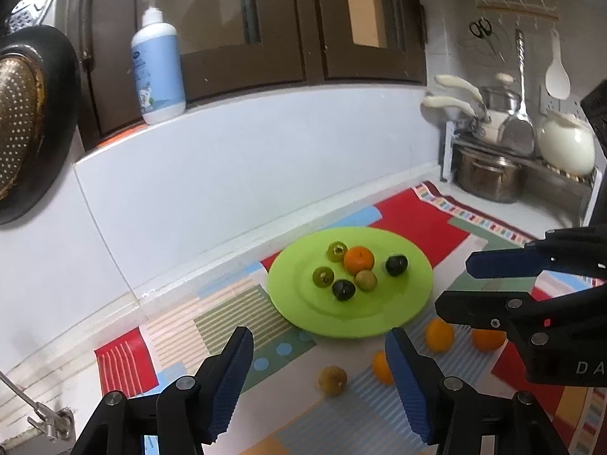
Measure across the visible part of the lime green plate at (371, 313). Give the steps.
Actual size: about 21.4 cm
Opposite edges: (267, 282), (432, 282)
Size in the image = 432 - 267 = 165 px
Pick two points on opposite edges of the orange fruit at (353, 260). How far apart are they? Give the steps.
Actual size: about 4.2 cm
Opposite edges: (343, 265), (372, 254)
Size in the image = sqrt((372 - 343)^2 + (265 - 254)^2) = 31 px
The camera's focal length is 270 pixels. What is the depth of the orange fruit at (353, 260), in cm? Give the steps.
Distance = focal length * actual size / size in the image = 270 * 4.2 / 31 = 36.6 cm
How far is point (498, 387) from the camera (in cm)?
20.6
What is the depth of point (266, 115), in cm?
30.9
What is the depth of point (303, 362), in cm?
26.7
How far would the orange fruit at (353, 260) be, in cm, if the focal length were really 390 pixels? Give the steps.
Distance = focal length * actual size / size in the image = 390 * 4.2 / 31 = 52.8 cm
